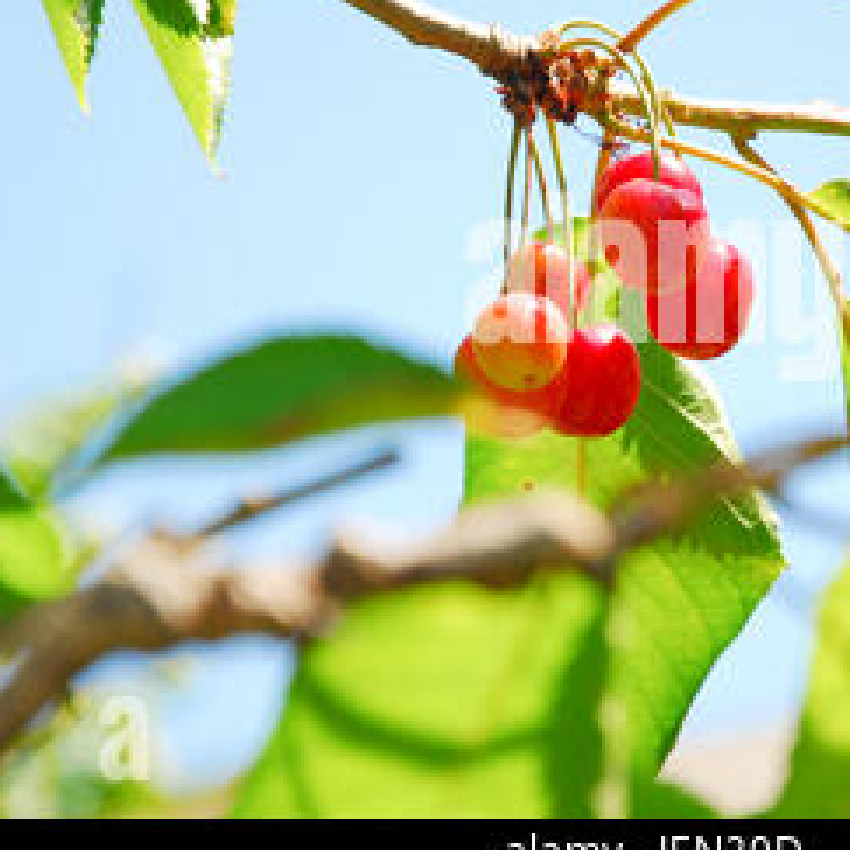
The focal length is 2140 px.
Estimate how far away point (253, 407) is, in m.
0.20
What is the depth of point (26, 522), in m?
0.24
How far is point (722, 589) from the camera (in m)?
0.35
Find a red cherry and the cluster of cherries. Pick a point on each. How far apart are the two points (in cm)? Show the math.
Red cherry: at (704, 306), depth ≈ 37.5 cm
Cluster of cherries: at (603, 355), depth ≈ 35.6 cm
Difference across the image ≈ 1.9 cm
Depth difference = 37.5 − 35.6 = 1.9 cm
Straight-line distance = √(difference across the image² + depth difference²) = √(1.9² + 1.9²) = 2.7 cm
